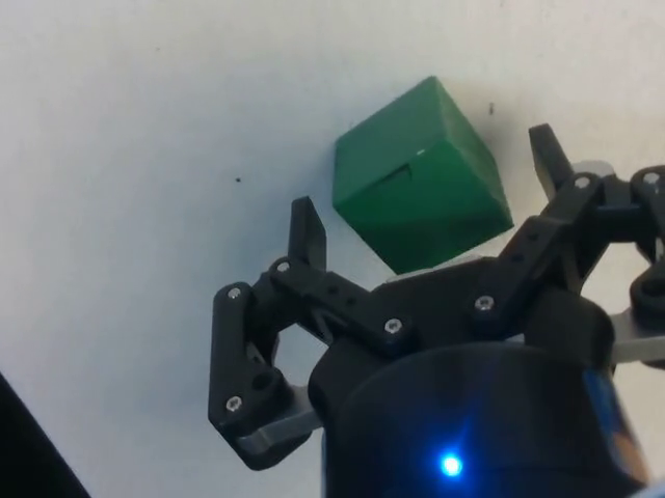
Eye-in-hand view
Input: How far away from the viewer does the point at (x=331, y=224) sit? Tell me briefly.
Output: Around 301mm.
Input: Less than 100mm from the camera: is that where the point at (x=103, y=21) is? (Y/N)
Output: N
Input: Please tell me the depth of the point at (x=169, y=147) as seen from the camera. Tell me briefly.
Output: Its depth is about 278mm.
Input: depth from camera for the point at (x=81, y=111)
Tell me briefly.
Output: 269mm or so.
